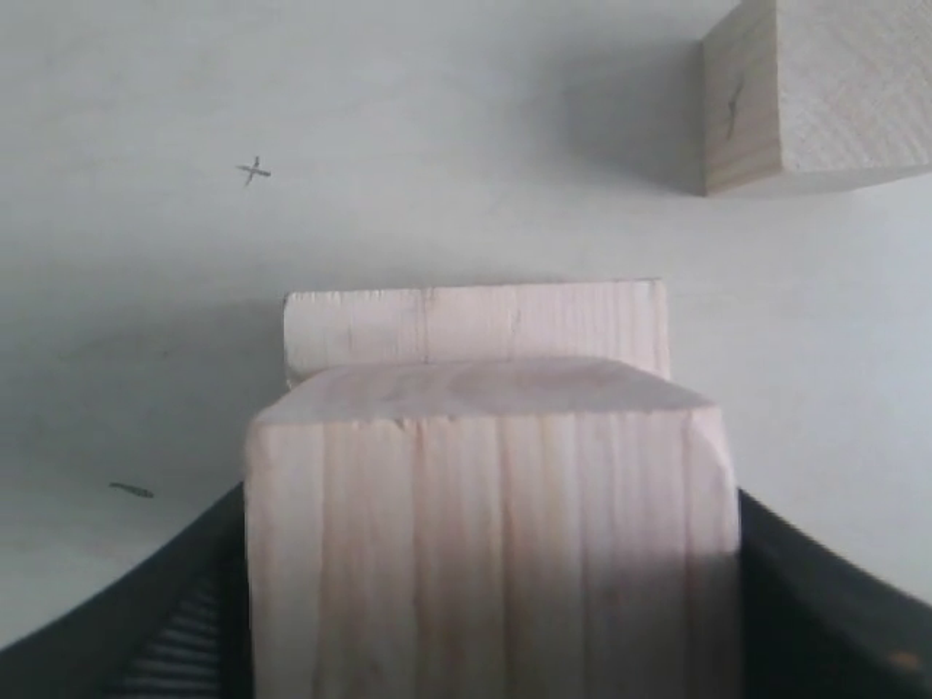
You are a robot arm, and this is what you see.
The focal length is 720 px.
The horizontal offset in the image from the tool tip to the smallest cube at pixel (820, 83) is 3.4 in to the right.
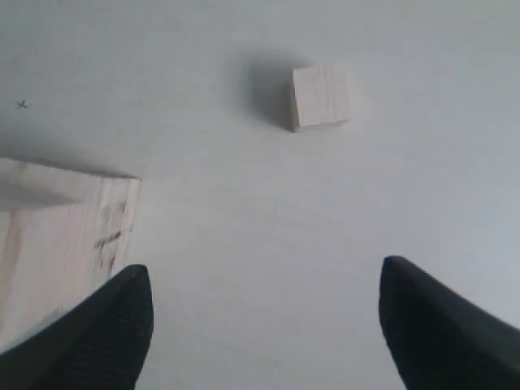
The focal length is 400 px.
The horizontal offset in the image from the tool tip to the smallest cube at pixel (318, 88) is 1.7 in to the right.
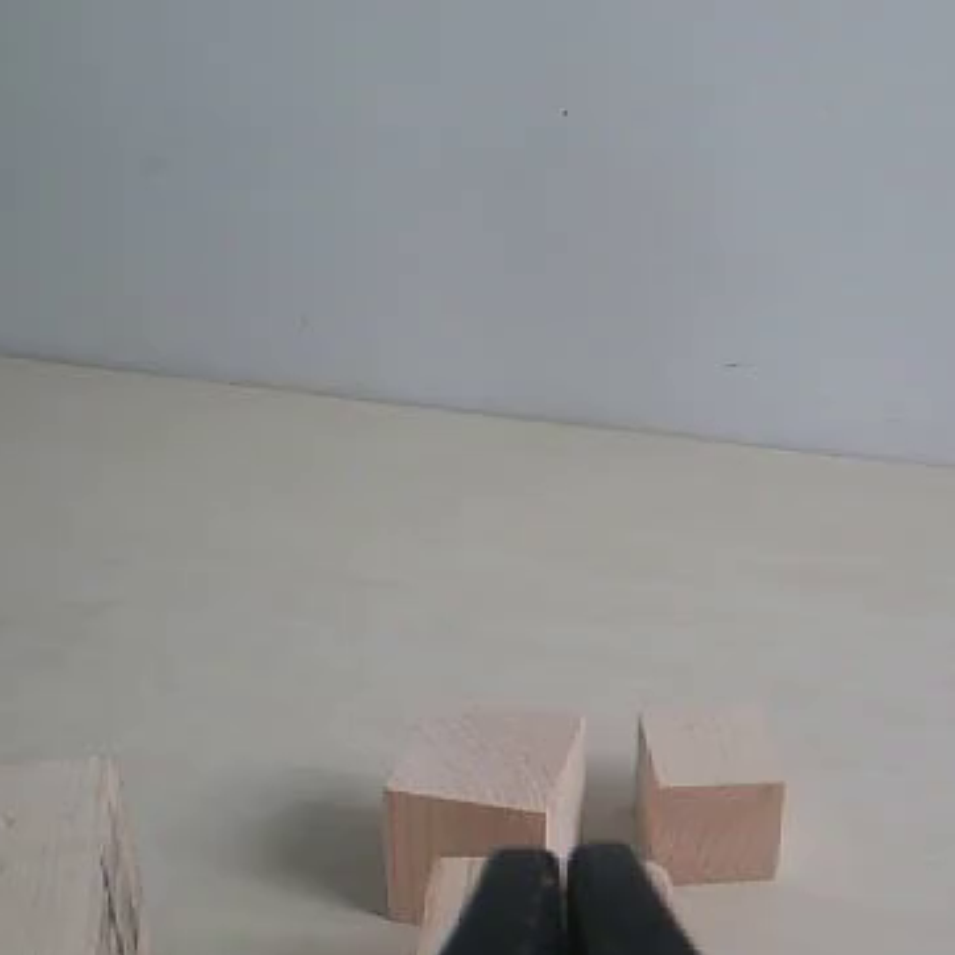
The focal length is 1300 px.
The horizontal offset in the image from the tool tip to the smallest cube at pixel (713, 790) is 2.0 in to the right.
